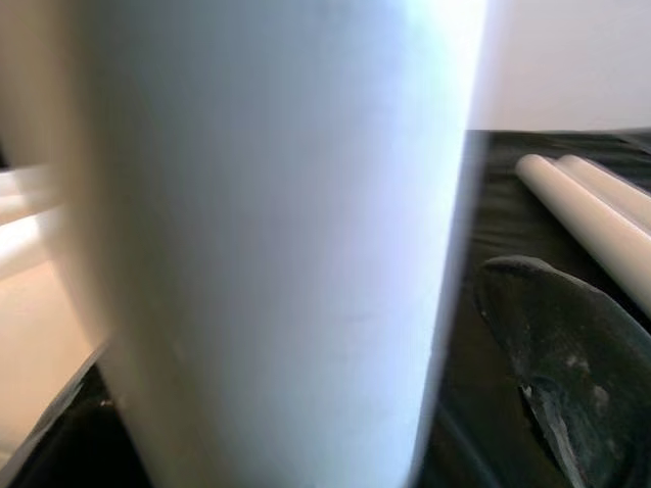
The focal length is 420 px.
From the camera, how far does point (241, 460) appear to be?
4.9cm

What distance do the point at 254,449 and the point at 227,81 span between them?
4.1cm

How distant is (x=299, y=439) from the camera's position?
0.161 ft

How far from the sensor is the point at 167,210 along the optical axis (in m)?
0.042

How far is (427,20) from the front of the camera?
0.073 meters

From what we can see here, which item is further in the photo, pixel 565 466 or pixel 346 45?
pixel 565 466

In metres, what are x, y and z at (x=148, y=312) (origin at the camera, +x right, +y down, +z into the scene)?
(-0.020, 0.008, 0.047)

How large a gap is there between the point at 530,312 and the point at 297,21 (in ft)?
0.219

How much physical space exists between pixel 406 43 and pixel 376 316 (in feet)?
0.136

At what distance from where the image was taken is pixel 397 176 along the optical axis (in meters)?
0.062

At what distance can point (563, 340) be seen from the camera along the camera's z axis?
0.235ft

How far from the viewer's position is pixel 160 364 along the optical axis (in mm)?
49

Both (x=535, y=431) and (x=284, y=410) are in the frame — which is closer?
(x=284, y=410)

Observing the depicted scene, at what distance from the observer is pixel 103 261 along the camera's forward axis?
61mm

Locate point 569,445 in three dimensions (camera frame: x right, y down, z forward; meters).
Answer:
(0.040, 0.033, 0.068)

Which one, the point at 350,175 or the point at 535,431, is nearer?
the point at 350,175

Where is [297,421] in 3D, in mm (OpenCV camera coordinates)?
(-3, 21, 49)

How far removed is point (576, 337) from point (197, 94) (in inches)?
2.76

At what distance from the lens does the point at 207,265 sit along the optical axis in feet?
0.142

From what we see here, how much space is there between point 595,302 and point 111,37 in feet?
0.278

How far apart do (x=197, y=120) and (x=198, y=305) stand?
0.019m
